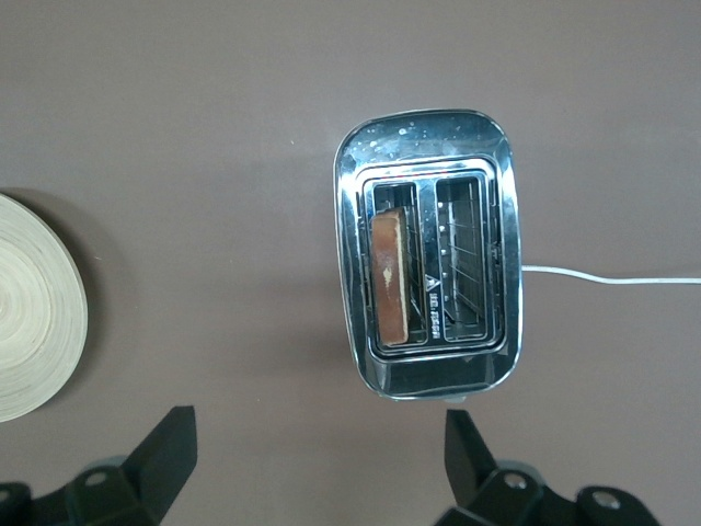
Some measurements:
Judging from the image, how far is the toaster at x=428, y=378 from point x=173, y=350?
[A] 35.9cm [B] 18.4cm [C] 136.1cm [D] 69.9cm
[A]
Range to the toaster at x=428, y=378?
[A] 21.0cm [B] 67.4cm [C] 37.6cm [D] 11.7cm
[C]
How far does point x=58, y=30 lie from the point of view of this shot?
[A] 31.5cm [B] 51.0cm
[B]
